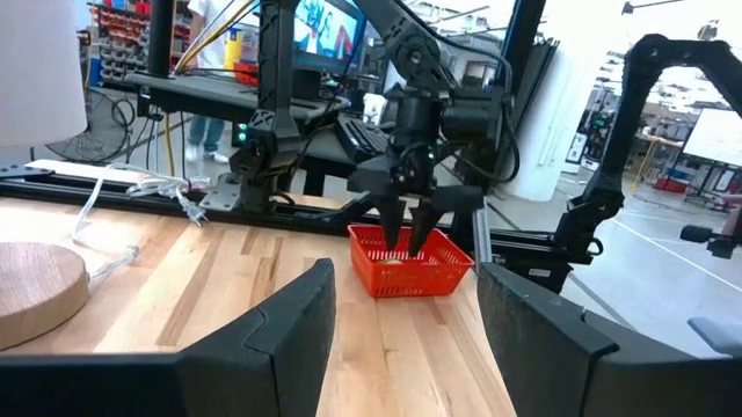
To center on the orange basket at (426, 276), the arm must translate right.
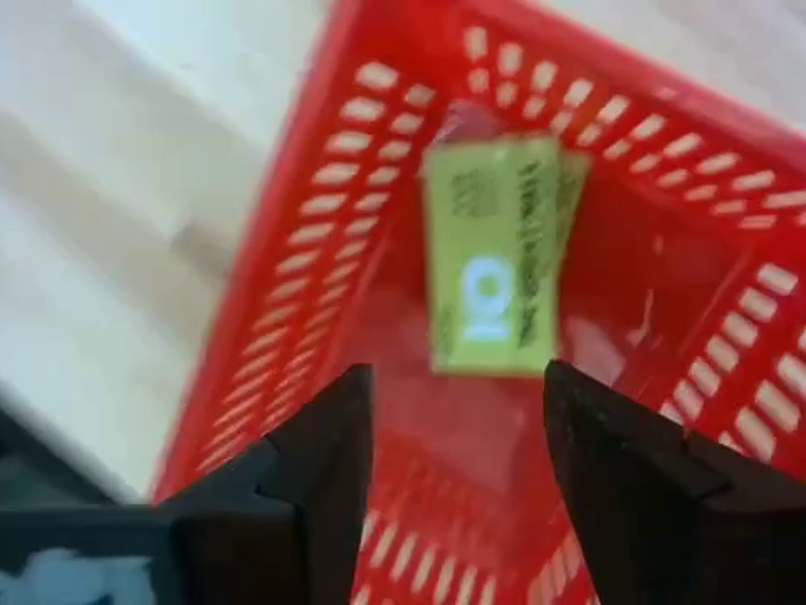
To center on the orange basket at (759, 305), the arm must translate right.
